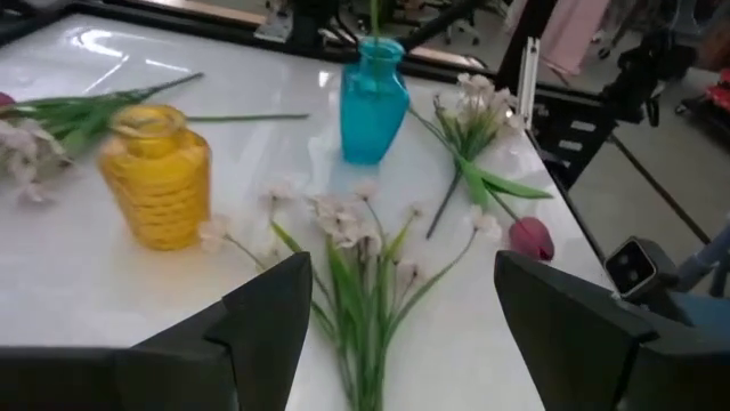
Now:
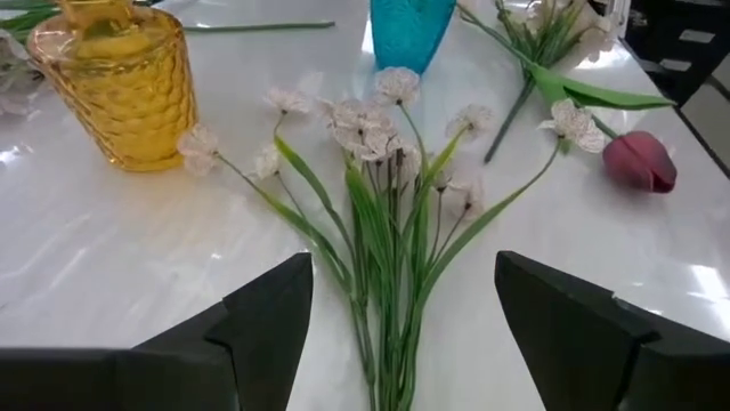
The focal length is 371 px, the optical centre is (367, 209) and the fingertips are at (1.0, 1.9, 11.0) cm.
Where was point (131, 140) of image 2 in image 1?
[164, 229]
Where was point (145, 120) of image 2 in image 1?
[176, 214]
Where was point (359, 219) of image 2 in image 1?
[338, 286]
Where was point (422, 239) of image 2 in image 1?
[385, 300]
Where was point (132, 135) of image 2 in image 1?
[165, 225]
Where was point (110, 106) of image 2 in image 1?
[153, 205]
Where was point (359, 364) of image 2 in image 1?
[344, 394]
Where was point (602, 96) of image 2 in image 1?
[508, 187]
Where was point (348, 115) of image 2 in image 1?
[328, 208]
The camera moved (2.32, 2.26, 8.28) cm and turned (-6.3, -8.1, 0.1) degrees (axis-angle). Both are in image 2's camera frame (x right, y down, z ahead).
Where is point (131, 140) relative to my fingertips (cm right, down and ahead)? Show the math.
Match in image 1: (164, 229)
Lens distortion: small
Without the rotation = (164, 229) rotated by (6.3, 8.1, -0.1) degrees = (228, 188)
Disparity in x = 228 - 131 = 97 px
Pixels from centre = 228 - 367 = -139 px
Depth = (focal length · move right - pixels from centre · move ahead) / disparity = (371 · 2.32 - (-139) · 8.28) / 97 = (860.72 - (-1150.92)) / 97 = 2011.64 / 97 = 20.7 cm
Right of the camera = (x - centre x) · depth / focal length = (131 - 367) · 20.7 / 371 = -13.2 cm
Down from the camera = (y - centre y) · depth / focal length = (140 - 209) · 20.7 / 371 = -3.8 cm
From the fingertips = (right, down, depth) - fingertips = (-13.2, -3.8, 20.7) - (1.0, 1.9, 11.0) = (-14.2, -5.7, 9.7) cm
Is that point where the fingertips would close? no
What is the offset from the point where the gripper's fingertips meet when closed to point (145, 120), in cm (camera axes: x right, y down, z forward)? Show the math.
Match in image 1: (176, 214)
Lens distortion: small
Without the rotation = (176, 214) rotated by (6.3, 8.1, -0.1) degrees = (238, 174)
Disparity in x = 238 - 145 = 93 px
Pixels from centre = 238 - 367 = -129 px
Depth = (focal length · move right - pixels from centre · move ahead) / disparity = (371 · 2.32 - (-129) · 8.28) / 93 = (860.72 - (-1068.12)) / 93 = 1928.84 / 93 = 20.7 cm
Right of the camera ≈ -12.5 cm
Down from the camera ≈ -5.0 cm
From the fingertips = (right, down, depth) - fingertips = (-12.5, -5.0, 20.7) - (1.0, 1.9, 11.0) = (-13.5, -6.9, 9.7) cm
Is that point where the fingertips would close? no
